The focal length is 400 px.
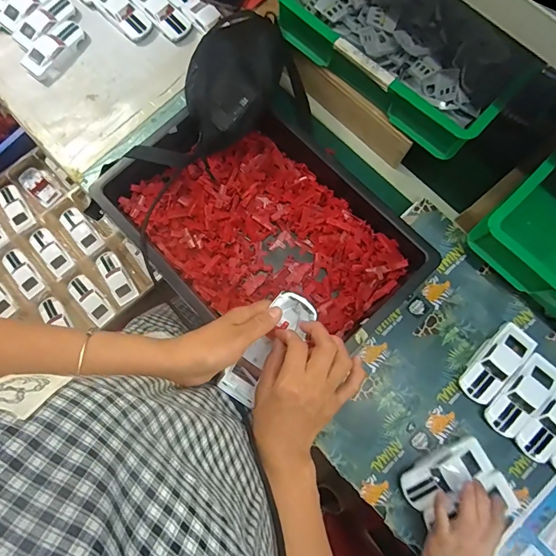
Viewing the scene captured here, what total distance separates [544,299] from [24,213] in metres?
1.069

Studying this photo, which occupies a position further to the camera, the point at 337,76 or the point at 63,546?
the point at 337,76

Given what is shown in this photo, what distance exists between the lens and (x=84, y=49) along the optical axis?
2.397 feet

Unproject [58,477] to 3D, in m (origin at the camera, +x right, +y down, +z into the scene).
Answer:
(-0.102, 0.092, 0.184)

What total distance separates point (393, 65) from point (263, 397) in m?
0.487

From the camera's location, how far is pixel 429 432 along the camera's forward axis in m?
0.645

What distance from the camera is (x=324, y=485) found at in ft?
4.206

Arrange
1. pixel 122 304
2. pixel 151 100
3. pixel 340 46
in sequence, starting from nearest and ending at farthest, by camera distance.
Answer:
pixel 340 46 → pixel 151 100 → pixel 122 304

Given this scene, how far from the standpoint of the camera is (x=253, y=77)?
0.571 meters

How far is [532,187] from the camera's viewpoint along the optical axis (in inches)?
21.84

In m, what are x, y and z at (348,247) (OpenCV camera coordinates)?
(0.111, -0.050, 0.650)

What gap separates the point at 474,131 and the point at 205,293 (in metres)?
0.448

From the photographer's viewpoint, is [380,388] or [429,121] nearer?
[429,121]

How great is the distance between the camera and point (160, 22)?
72.9 cm

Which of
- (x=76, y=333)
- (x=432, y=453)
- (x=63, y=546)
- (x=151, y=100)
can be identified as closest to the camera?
(x=63, y=546)

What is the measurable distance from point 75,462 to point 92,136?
2.231 ft

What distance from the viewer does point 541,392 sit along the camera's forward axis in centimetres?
62.8

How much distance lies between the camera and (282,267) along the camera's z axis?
66.5 cm

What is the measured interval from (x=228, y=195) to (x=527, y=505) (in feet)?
2.130

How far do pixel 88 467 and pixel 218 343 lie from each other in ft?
0.626

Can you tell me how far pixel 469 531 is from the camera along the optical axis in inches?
21.78

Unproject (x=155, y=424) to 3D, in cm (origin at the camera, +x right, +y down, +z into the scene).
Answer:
(-8.2, 9.7, 26.7)

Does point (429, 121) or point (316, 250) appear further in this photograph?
point (316, 250)
